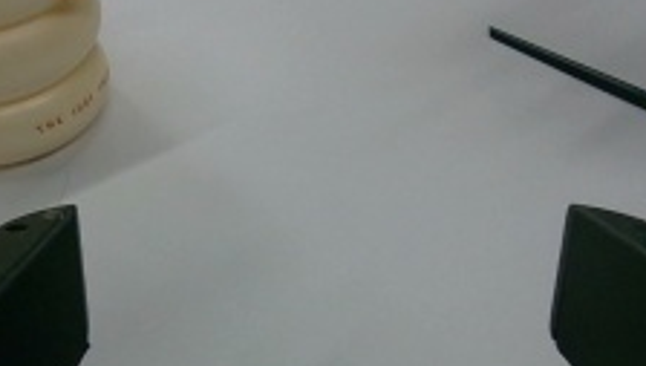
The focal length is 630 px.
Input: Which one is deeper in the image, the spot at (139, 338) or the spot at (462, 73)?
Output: The spot at (462, 73), I'd say.
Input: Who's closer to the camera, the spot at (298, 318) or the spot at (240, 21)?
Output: That's the spot at (298, 318).
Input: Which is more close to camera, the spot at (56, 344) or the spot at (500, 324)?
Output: Going with the spot at (56, 344).
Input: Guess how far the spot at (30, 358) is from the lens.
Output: Approximately 7.6cm.
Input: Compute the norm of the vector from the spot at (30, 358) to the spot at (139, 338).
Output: My estimate is 13.7cm.
